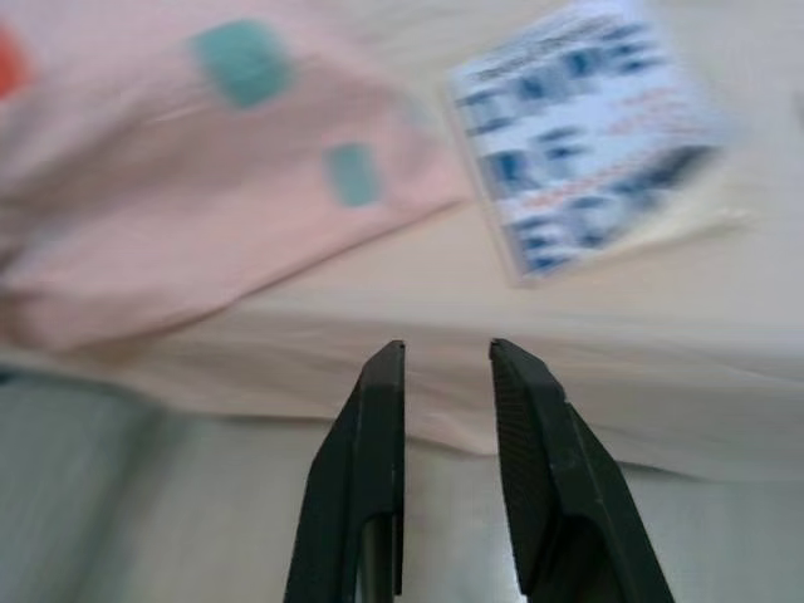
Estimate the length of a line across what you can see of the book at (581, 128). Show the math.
Real size ≈ 15.3 cm
Edges: (485, 183), (682, 71)
Size in pixels = √((682 - 485)² + (183 - 71)²) = 227 px
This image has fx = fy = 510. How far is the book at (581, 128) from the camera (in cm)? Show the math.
Distance = focal length × real size / size in pixels = 510 × 15.3 / 227 = 34.4 cm
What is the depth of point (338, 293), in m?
0.365
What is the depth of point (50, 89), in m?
0.311
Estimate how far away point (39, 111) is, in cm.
31.2
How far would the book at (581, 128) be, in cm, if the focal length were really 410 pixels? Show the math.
Distance = focal length × real size / size in pixels = 410 × 15.3 / 227 = 27.6 cm
